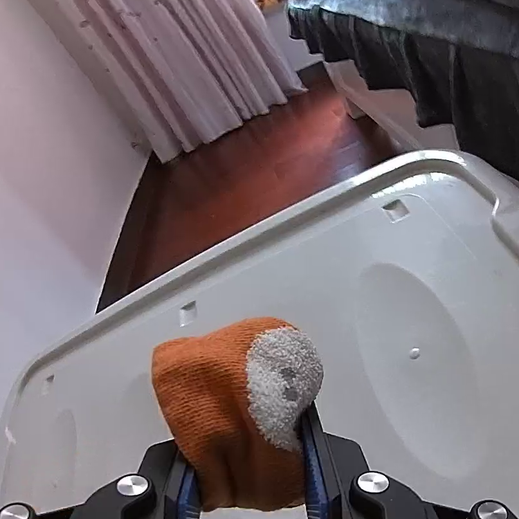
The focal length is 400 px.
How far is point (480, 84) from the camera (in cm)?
29.3
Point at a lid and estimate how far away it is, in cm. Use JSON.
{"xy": [484, 361], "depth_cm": 21.8}
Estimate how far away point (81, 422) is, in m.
0.38
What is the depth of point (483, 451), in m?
0.19
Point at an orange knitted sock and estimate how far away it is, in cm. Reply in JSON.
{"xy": [235, 390], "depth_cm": 9.7}
